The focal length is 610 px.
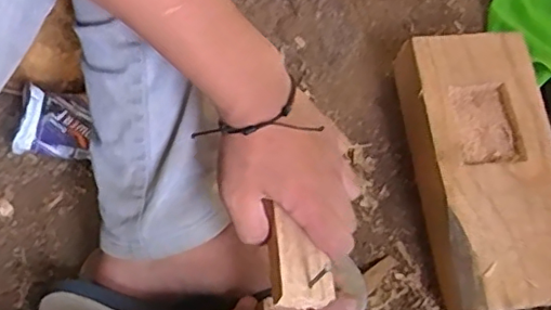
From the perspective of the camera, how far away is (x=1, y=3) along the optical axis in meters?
0.342

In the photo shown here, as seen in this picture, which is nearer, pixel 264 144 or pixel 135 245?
pixel 264 144

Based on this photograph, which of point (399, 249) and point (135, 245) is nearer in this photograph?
point (135, 245)

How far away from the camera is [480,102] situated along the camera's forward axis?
0.608 meters

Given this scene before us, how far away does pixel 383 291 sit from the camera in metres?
0.562

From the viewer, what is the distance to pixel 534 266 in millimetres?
541

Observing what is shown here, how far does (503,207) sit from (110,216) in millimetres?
345

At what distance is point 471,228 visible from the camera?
1.797 ft

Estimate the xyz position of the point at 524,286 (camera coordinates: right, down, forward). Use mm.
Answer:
(213, 113, 532)

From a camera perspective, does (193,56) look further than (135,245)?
No

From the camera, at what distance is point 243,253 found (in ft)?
1.584

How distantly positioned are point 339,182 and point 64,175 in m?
0.288

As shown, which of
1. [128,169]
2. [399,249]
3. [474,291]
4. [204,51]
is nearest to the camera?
[204,51]

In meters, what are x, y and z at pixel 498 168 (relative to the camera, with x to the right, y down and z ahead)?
(0.205, 0.013, 0.575)

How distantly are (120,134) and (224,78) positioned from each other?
0.383 feet

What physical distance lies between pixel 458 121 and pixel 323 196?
9.56 inches

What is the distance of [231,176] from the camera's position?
0.395 meters

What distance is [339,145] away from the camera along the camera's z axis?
0.432m

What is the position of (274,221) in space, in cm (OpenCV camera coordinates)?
(-0.1, 4.5, 41.6)

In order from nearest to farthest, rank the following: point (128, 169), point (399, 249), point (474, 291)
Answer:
point (128, 169), point (474, 291), point (399, 249)

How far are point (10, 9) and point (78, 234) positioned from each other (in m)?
0.264

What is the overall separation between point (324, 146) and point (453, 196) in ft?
0.633

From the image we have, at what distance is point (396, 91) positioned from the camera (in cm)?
64.3
